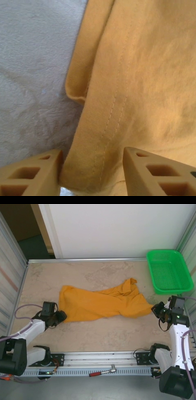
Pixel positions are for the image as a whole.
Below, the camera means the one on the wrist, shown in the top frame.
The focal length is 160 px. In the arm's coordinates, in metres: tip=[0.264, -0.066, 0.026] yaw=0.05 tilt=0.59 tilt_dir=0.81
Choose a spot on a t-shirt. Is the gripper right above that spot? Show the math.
T-shirt: at (153, 73)
Spot straight below the gripper: (91, 154)
Offset right in the picture ≈ 0.045 m
Offset up in the picture ≈ 0.049 m
Picture right, in the arm's axes = (cos(yaw), sin(yaw)) = (cos(0.05), sin(0.05)) = (0.999, 0.050)
Picture up, in the arm's axes = (-sin(yaw), cos(yaw)) = (-0.050, 0.999)
Move = offset right · picture right + offset up · picture up = 0.045 · (0.999, 0.050) + 0.049 · (-0.050, 0.999) = (0.043, 0.051) m
New position = tip + move = (0.264, -0.066) + (0.043, 0.051) = (0.307, -0.015) m
Length of the move = √(0.043² + 0.051²) = 0.067 m
Lined up (within 0.02 m)? 0.067 ≥ 0.02, so no
